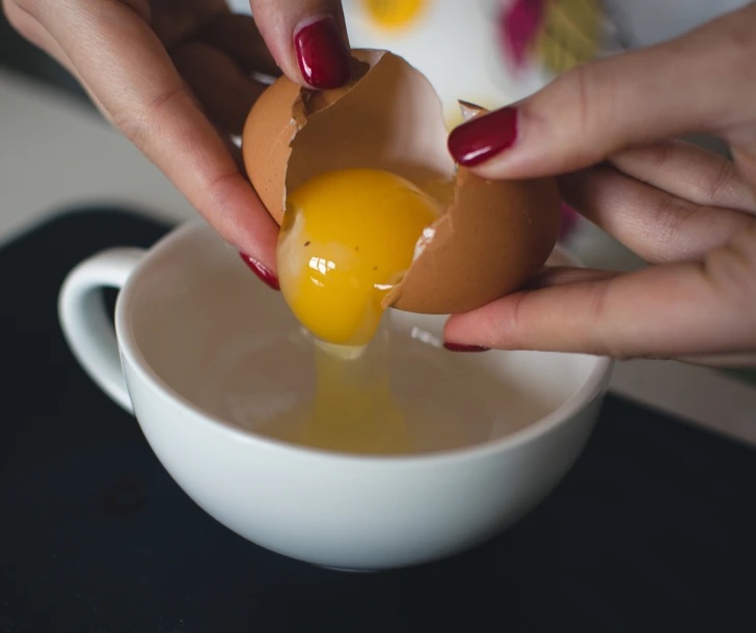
Question: Teleop here, how wide is the egg yolk located at column 348, row 248 so I can set the jaws? [cm]
Answer: 4.2

